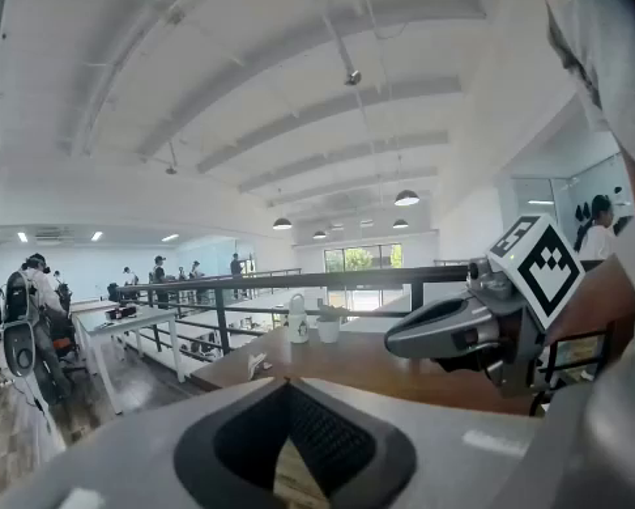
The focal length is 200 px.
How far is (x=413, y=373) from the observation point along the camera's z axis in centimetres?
51.5

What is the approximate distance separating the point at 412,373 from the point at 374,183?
5379mm

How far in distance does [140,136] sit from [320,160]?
370.6cm

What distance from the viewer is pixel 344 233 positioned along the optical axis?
6310 millimetres

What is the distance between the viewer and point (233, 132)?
129.73 inches

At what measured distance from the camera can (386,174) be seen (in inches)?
201.41

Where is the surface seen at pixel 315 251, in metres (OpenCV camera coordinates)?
(-0.056, -0.085, 6.204)

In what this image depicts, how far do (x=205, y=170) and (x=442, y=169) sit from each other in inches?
230.32

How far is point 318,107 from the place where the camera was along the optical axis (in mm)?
3073

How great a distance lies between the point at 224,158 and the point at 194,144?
0.717 m

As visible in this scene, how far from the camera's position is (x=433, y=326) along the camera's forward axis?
16.6cm

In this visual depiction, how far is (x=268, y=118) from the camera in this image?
314.5 centimetres

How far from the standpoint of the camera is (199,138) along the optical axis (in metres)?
3.111

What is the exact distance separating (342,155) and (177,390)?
5039 mm

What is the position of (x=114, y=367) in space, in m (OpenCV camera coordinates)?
(-2.463, 1.331, 1.400)

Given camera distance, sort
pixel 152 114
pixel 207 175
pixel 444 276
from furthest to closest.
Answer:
pixel 207 175 > pixel 152 114 > pixel 444 276

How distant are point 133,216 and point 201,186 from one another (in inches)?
74.40

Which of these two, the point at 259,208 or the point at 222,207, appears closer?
the point at 222,207

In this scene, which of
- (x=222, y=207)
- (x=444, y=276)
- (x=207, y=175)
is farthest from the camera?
(x=222, y=207)

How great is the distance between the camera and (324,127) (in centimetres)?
348.3

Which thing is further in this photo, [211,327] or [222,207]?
[222,207]

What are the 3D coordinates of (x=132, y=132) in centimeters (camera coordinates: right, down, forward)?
(-289.2, -215.0, 217.4)

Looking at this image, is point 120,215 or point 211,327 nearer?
point 211,327
